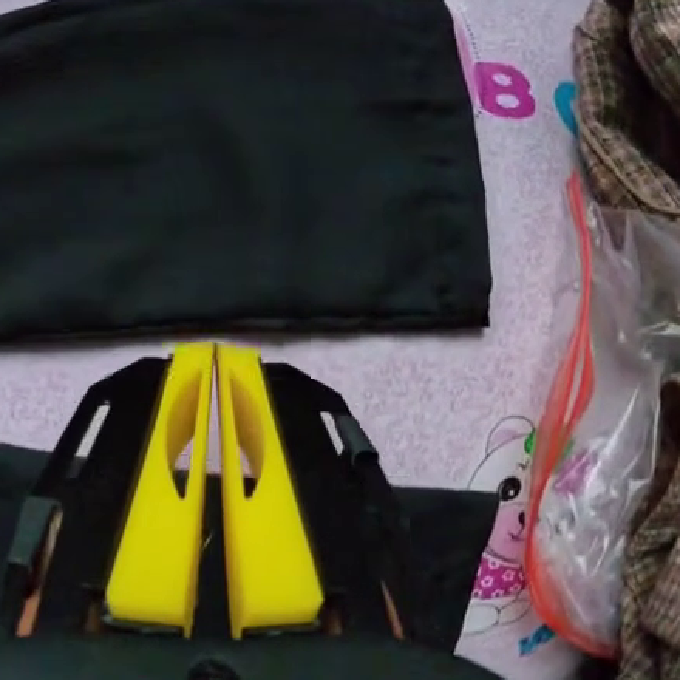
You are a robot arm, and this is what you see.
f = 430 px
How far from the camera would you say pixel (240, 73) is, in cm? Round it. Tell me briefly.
20 centimeters, roughly.
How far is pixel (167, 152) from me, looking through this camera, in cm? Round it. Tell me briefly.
20 centimeters from the camera.
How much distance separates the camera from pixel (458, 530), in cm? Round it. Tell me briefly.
About 23 centimeters from the camera.
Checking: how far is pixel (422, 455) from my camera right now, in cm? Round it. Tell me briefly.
Depth: 23 centimeters.
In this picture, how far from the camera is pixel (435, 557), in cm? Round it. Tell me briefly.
22 centimeters or so.
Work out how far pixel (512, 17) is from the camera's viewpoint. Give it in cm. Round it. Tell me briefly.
About 24 centimeters.
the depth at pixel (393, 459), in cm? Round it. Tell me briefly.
Close to 22 centimeters.
